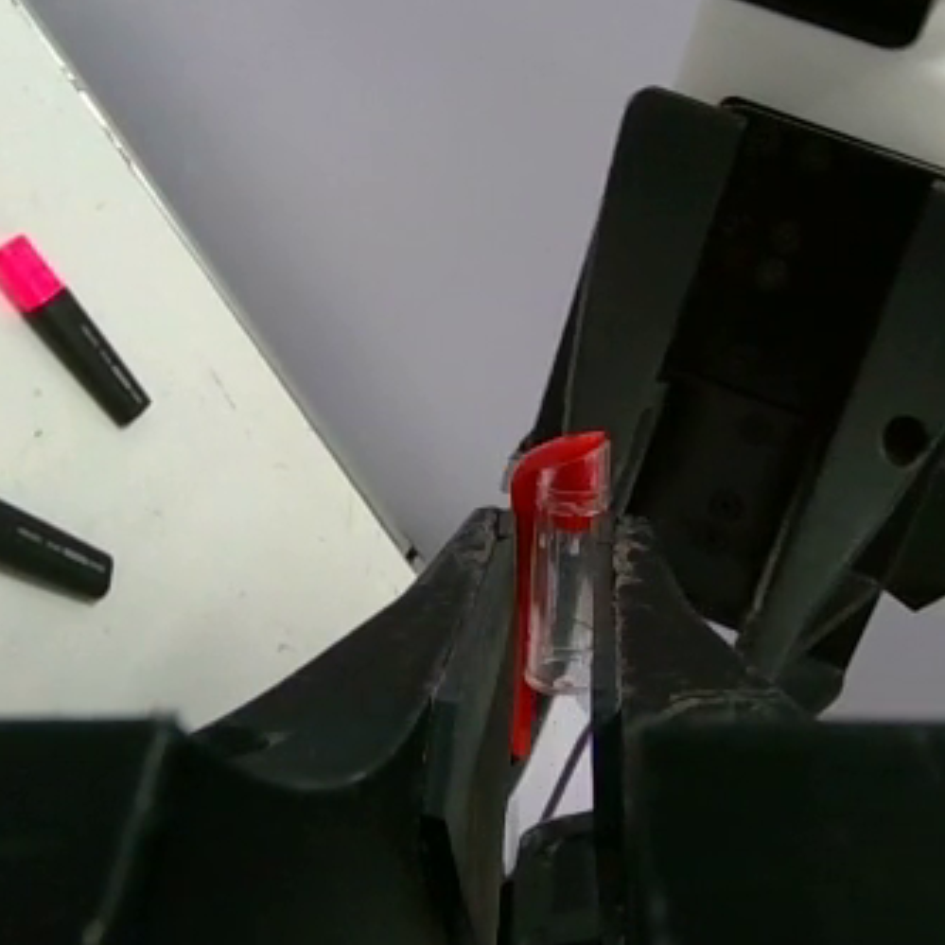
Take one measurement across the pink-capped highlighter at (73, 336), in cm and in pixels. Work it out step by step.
Physical size ≈ 10.3 cm
Edges: (1, 248), (137, 415)
Size in pixels = √((137 - 1)² + (415 - 248)²) = 215 px
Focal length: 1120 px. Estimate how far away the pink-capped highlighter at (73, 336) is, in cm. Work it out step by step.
Distance from the camera = focal length × physical size / size in pixels = 1120 × 10.3 / 215 = 53.7 cm
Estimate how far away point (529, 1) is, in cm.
65.1
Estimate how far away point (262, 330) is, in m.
0.766
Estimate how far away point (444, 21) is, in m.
0.663
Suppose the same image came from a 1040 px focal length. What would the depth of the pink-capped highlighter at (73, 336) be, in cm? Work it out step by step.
Distance from the camera = focal length × physical size / size in pixels = 1040 × 10.3 / 215 = 49.8 cm
